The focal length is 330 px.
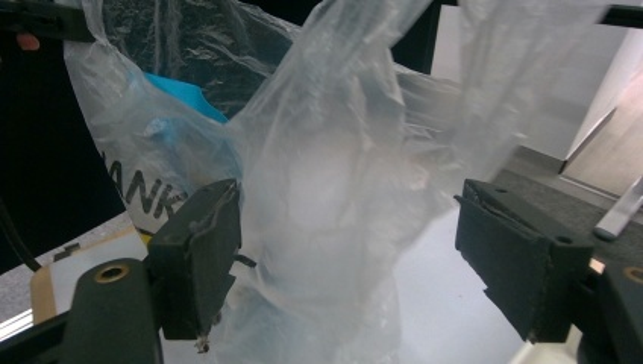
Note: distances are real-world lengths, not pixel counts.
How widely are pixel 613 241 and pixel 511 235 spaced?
62.36 inches

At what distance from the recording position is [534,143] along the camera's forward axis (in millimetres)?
1579

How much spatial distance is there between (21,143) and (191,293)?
1.20m

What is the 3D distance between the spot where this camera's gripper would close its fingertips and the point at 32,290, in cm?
51.2

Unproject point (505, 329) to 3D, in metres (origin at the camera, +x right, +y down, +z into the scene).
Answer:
(0.196, 0.157, 0.346)

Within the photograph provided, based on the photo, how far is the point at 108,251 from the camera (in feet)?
1.50

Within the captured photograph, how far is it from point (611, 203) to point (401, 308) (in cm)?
153.7

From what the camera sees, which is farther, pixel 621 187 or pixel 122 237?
pixel 621 187

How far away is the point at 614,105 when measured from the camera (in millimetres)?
1776

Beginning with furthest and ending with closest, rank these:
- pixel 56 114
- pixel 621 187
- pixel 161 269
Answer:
pixel 621 187 > pixel 56 114 > pixel 161 269

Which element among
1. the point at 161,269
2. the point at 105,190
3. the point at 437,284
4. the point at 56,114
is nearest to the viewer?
the point at 161,269

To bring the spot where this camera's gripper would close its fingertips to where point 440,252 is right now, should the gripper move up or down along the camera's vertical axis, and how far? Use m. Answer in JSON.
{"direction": "down", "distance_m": 0.086}

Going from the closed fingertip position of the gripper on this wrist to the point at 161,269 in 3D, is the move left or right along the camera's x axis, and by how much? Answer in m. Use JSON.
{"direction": "left", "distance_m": 0.039}

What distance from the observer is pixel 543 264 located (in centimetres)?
6.6

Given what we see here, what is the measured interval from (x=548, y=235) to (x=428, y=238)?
15.72 inches

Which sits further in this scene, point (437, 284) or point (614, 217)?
point (614, 217)

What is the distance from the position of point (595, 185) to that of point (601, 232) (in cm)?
34.9

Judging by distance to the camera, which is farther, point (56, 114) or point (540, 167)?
point (540, 167)

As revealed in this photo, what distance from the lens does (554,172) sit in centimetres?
156.1

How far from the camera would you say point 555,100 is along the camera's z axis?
4.679ft

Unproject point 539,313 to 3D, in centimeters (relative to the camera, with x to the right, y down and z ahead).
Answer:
(4.6, 2.8, 6.8)

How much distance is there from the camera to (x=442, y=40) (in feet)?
5.49

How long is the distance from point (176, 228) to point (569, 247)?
3.09 inches

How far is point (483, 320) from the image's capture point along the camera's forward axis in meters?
0.35

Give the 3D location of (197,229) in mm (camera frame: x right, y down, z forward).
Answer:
(-26, 10, 69)

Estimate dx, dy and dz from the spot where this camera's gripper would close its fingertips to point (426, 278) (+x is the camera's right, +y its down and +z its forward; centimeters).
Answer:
(12.0, 11.1, 28.6)

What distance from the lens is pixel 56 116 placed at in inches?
37.68
